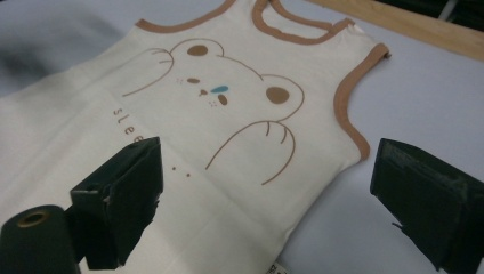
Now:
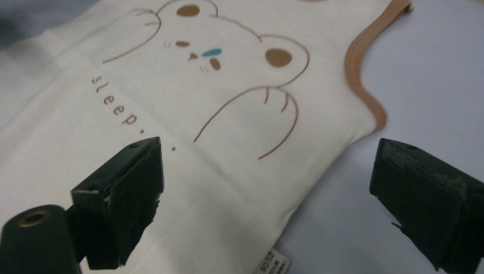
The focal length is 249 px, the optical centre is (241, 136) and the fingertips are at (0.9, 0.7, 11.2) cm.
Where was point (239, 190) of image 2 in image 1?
[246, 211]
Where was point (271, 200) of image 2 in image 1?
[273, 220]
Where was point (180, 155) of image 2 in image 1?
[195, 181]
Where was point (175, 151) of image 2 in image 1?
[189, 177]
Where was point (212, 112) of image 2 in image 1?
[221, 143]
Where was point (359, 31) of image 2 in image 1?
[345, 73]
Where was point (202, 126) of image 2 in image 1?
[213, 155]
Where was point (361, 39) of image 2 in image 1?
[347, 80]
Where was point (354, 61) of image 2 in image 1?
[342, 99]
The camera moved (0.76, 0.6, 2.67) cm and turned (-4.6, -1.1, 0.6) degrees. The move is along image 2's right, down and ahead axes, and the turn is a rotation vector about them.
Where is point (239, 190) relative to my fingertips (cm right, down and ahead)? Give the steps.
In image 1: (246, 211)
Lens distortion: small
Without the rotation = (246, 211) rotated by (4.6, 1.1, -0.6) degrees = (251, 190)
Disparity in x = 251 − 239 = 12 px
Pixels from centre = 251 − 241 = 10 px
Depth = (focal length × move right − pixels from centre × move ahead) / disparity = (249 × 0.76 − 10 × 2.67) / 12 = (189.24 − 26.7) / 12 = 162.54 / 12 = 13.5 cm
Right of the camera = (x − centre x) × depth / focal length = (239 − 241) × 13.5 / 249 = -0.1 cm
Down from the camera = (y − centre y) × depth / focal length = (190 − 136) × 13.5 / 249 = 2.9 cm
From the fingertips = (right, down, depth) − fingertips = (-0.1, 2.9, 13.5) − (0.9, 0.7, 11.2) = (-1.0, 2.2, 2.3) cm
If I closed now, would that point be between the fingertips? no
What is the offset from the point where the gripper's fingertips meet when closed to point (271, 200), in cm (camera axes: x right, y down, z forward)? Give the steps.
In image 1: (273, 220)
Lens distortion: small
Without the rotation = (273, 220) rotated by (4.6, 1.1, -0.6) degrees = (278, 198)
Disparity in x = 278 − 271 = 7 px, too small to triangulate
Depth by eye ≈ 13.1 cm
Right of the camera = (x − centre x) × depth / focal length = (271 − 241) × 13.1 / 249 = 1.6 cm
Down from the camera = (y − centre y) × depth / focal length = (200 − 136) × 13.1 / 249 = 3.4 cm
From the fingertips = (right, down, depth) − fingertips = (1.6, 3.4, 13.1) − (0.9, 0.7, 11.2) = (0.7, 2.7, 1.9) cm
If I closed now, would that point be between the fingertips? no
